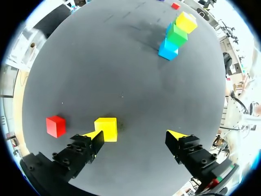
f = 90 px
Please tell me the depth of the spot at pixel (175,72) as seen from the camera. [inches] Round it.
About 6 in

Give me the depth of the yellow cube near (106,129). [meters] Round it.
About 0.11 m

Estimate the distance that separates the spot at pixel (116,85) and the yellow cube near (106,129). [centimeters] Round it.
About 7 cm

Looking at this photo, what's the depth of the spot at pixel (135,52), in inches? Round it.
About 6 in

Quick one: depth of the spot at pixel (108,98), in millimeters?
About 138 mm

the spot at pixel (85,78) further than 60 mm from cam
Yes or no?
Yes

